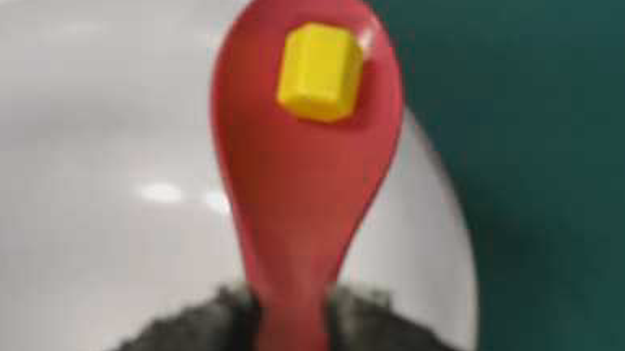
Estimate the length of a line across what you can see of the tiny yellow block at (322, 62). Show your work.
True size ≈ 1.5 cm
Edge pixels: (313, 120), (328, 27)
Size in the image = √((328 − 313)² + (120 − 27)²) = 94 px
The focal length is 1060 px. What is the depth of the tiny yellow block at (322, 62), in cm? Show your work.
Distance = focal length × true size ÷ size in the image = 1060 × 1.5 ÷ 94 = 16.9 cm
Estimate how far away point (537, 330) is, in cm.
29.4
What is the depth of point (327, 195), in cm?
16.9
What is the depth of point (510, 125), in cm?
30.7
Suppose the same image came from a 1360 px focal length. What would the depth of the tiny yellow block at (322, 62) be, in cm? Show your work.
Distance = focal length × true size ÷ size in the image = 1360 × 1.5 ÷ 94 = 21.7 cm
